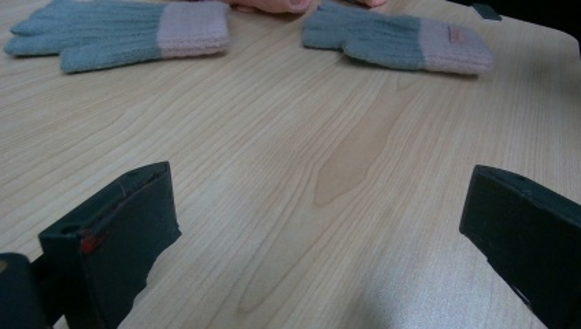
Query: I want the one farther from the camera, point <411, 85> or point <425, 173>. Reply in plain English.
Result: Point <411, 85> is the farther one.
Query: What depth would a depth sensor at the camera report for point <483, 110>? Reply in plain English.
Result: I'd say 8.4 inches.
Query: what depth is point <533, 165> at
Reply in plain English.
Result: It's 7.0 inches away.
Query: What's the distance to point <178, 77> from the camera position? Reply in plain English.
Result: 8.4 inches or so.
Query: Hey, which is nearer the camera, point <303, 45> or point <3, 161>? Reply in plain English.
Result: Point <3, 161>, I think.
